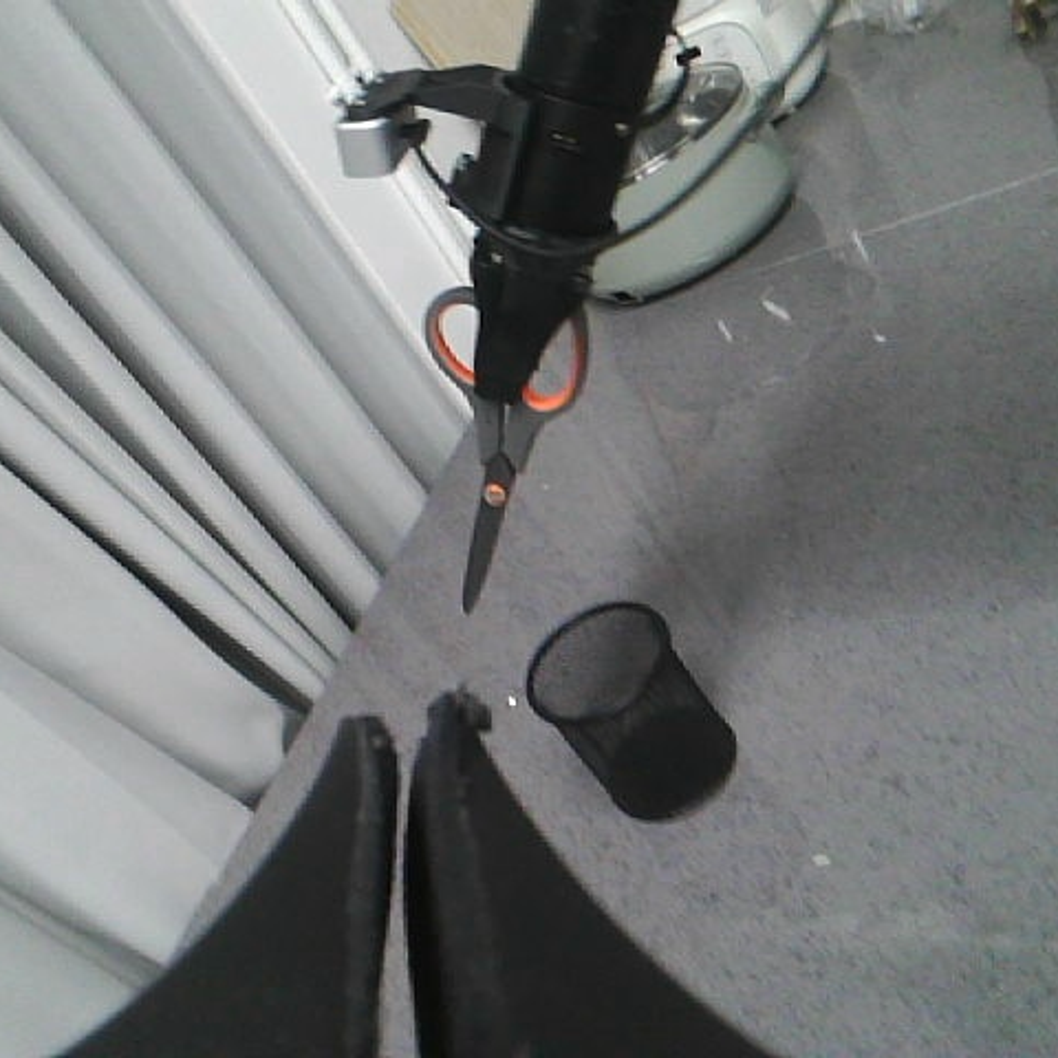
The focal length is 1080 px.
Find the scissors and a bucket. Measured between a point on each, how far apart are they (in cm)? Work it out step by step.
Scissors: pixel (490, 488), depth ≈ 55.2 cm
Bucket: pixel (635, 710), depth ≈ 57.5 cm
Gap across the image ≈ 14.1 cm
Depth gap = 57.5 - 55.2 = 2.3 cm
Straight-line distance = √(gap across the image² + depth gap²) = √(14.1² + 2.3²) = 14.3 cm
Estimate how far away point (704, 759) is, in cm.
62.2
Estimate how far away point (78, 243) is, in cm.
82.5
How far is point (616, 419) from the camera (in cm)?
99.4
